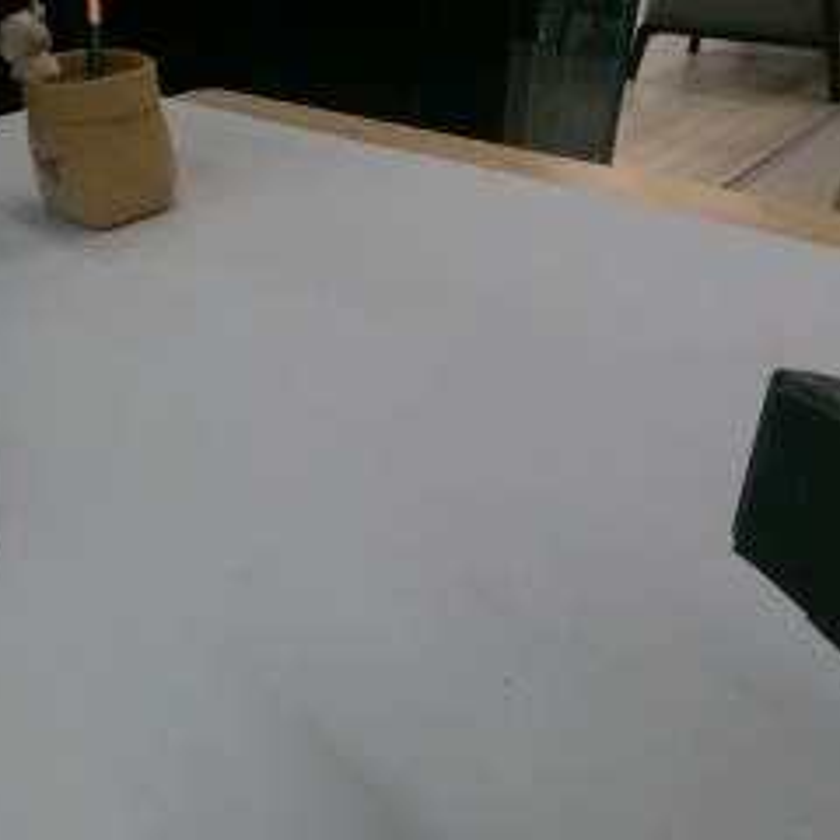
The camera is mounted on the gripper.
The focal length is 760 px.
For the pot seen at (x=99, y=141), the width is 7.2 cm.
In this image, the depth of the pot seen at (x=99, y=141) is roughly 38.5 cm.
